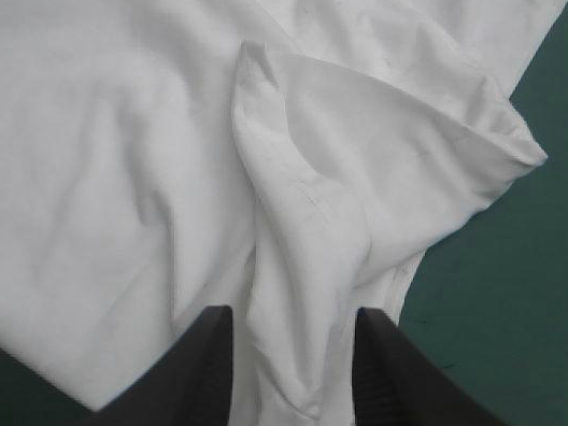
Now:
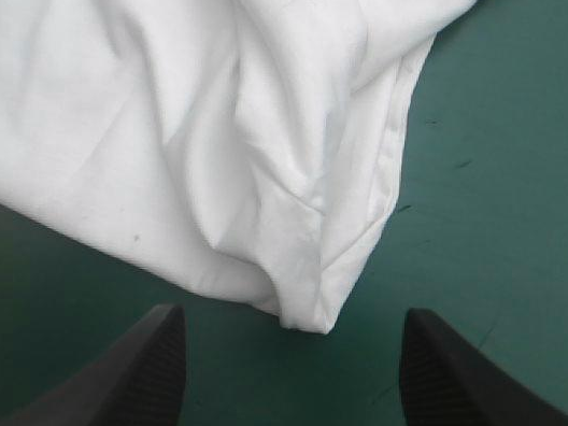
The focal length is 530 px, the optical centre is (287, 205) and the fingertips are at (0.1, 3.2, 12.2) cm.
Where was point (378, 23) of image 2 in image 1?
[381, 237]
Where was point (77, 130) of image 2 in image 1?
[95, 290]
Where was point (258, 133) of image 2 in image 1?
[266, 340]
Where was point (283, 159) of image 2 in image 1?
[286, 368]
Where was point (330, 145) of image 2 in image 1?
[330, 351]
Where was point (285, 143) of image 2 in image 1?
[289, 351]
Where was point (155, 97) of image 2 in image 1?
[172, 269]
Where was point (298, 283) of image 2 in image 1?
out of view
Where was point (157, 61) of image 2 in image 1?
[179, 237]
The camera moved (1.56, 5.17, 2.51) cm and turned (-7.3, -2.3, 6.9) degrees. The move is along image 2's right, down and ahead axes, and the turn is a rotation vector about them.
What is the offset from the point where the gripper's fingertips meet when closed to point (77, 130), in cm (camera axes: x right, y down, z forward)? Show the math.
In image 1: (95, 290)
Lens distortion: small
Without the rotation = (95, 290) rotated by (7.3, 2.3, -6.9) degrees = (129, 242)
Disparity in y = 242 - 130 = 112 px
Pixels from centre = 242 - 205 = 37 px
Depth = (focal length * move down - pixels from centre * move ahead) / disparity = (530 * 5.17 - 37 * 2.51) / 112 = (2740.1 - 92.87) / 112 = 2647.23 / 112 = 23.6 cm
Right of the camera = (x - centre x) * depth / focal length = (77 - 287) * 23.6 / 530 = -9.4 cm
Down from the camera = (y - centre y) * depth / focal length = (130 - 205) * 23.6 / 530 = -3.3 cm
From the fingertips = (right, down, depth) - fingertips = (-9.4, -3.3, 23.6) - (0.1, 3.2, 12.2) = (-9.5, -6.5, 11.4) cm
Is that point where the fingertips would close? no
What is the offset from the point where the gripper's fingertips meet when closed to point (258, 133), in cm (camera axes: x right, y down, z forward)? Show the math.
In image 1: (266, 340)
Lens distortion: small
Without the rotation = (266, 340) rotated by (7.3, 2.3, -6.9) degrees = (299, 270)
Disparity in y = 270 - 133 = 137 px
Pixels from centre = 270 - 205 = 65 px
Depth = (focal length * move down - pixels from centre * move ahead) / disparity = (530 * 5.17 - 65 * 2.51) / 137 = (2740.1 - 163.15) / 137 = 2576.95 / 137 = 18.8 cm
Right of the camera = (x - centre x) * depth / focal length = (258 - 287) * 18.8 / 530 = -1.0 cm
Down from the camera = (y - centre y) * depth / focal length = (133 - 205) * 18.8 / 530 = -2.6 cm
From the fingertips = (right, down, depth) - fingertips = (-1.0, -2.6, 18.8) - (0.1, 3.2, 12.2) = (-1.1, -5.8, 6.6) cm
Is that point where the fingertips would close? no
